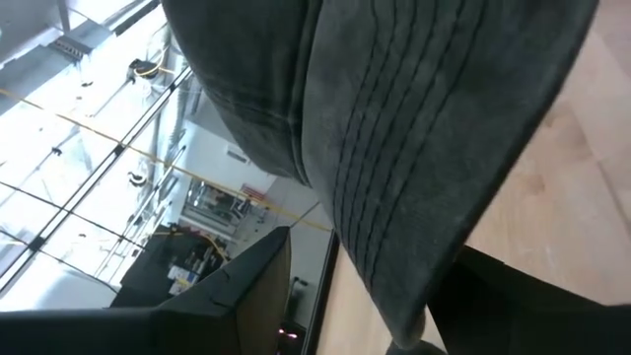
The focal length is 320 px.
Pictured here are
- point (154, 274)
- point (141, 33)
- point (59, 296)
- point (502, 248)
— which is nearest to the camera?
point (502, 248)

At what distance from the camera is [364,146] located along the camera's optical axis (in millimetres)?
82

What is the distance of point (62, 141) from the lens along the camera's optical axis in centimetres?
325.3

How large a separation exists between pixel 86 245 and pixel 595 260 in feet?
13.357

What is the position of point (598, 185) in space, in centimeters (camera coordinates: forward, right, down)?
(27.9, 24.9, 0.4)

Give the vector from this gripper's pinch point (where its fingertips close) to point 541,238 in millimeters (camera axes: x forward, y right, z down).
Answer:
(194, 205, 35)

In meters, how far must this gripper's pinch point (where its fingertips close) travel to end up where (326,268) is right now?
0.609

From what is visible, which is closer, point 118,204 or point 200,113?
point 118,204

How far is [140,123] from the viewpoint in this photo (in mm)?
3797

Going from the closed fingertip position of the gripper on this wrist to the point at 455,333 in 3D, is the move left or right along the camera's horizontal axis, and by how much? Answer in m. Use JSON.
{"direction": "right", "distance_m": 0.024}

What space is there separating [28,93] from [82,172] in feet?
3.356

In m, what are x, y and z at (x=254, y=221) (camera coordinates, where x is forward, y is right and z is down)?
(4.115, -0.813, 0.516)

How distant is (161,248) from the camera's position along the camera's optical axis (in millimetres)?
2708

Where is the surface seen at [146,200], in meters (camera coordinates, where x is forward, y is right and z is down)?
(3.812, -2.060, 0.232)

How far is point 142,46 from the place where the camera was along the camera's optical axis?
3669 mm

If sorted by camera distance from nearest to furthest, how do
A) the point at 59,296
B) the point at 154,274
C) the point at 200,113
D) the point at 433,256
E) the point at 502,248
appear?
the point at 433,256, the point at 502,248, the point at 154,274, the point at 59,296, the point at 200,113

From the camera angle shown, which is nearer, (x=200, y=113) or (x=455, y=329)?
(x=455, y=329)

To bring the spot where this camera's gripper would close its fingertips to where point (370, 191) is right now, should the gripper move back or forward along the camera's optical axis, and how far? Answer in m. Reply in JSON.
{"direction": "back", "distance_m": 0.027}

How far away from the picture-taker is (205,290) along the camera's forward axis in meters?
0.065

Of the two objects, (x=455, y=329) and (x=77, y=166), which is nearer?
(x=455, y=329)

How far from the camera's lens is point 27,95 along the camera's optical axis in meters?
2.671

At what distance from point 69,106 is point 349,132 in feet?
13.141

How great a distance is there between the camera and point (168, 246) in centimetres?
272.9

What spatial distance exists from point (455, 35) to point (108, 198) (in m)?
4.280

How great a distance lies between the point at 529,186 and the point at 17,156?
3.940m

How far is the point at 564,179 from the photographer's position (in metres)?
0.313

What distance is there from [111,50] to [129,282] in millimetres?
2425
